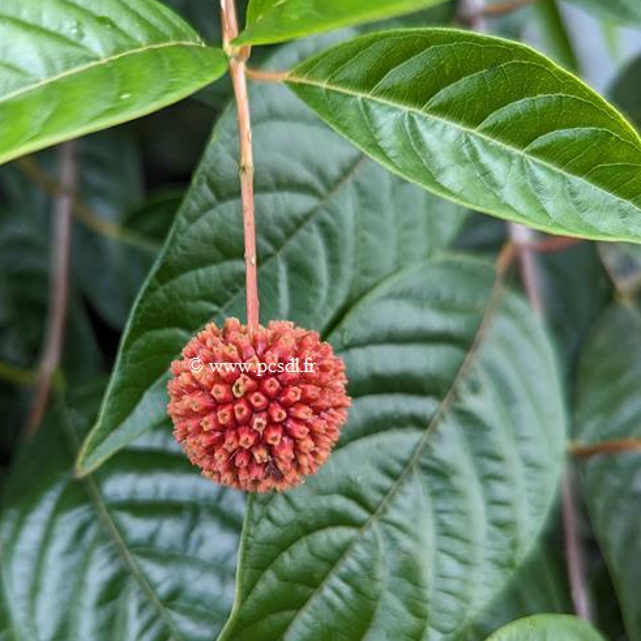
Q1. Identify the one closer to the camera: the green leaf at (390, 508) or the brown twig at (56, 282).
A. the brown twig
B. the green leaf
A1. B

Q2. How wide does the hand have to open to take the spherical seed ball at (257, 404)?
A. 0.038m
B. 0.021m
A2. B

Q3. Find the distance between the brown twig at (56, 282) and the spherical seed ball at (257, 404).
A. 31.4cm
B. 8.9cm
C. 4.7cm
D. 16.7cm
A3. B

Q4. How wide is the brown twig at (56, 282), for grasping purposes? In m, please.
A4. 0.003m

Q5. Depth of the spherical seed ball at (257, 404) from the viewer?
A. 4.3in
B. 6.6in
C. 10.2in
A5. B

